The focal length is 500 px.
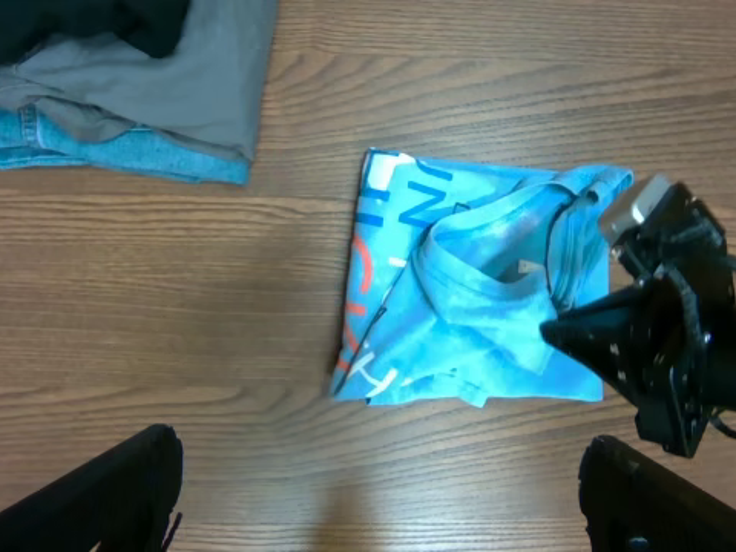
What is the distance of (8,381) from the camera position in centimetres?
42.4

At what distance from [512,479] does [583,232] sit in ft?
0.739

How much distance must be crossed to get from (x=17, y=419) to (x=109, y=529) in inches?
17.38

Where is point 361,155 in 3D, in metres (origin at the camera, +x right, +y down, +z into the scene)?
(-0.006, -0.102, 0.425)

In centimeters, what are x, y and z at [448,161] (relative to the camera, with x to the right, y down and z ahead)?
(6.4, -9.1, 39.6)

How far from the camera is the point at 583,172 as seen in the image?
1.323 ft

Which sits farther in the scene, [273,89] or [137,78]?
[273,89]

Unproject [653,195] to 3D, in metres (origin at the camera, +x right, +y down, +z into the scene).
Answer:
(0.140, -0.039, 0.238)

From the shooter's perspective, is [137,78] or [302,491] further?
[302,491]

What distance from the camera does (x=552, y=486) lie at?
440 millimetres

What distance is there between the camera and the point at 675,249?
230 mm

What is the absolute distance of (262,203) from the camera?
0.424 m

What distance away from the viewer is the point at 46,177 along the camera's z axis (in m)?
0.419

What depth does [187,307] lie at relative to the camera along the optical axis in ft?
1.396

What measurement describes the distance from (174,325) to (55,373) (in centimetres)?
10.6

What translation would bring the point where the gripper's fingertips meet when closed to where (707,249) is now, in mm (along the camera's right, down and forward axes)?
(165, -47, 143)

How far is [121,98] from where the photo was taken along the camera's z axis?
0.352 meters

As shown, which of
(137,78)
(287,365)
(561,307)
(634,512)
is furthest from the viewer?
(287,365)

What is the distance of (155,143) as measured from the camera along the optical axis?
392 millimetres

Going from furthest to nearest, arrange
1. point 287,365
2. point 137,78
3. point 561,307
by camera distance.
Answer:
point 287,365, point 561,307, point 137,78

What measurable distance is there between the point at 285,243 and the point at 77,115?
0.176 metres

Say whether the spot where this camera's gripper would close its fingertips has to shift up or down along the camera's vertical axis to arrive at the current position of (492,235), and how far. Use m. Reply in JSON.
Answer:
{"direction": "up", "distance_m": 0.067}

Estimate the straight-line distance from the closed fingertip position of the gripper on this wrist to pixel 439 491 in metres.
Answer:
0.381

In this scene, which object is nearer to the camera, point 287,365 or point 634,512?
point 634,512

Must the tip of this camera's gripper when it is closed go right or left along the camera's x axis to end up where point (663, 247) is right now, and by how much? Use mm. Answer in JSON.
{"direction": "right", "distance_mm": 136}

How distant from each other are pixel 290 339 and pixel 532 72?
31.1cm
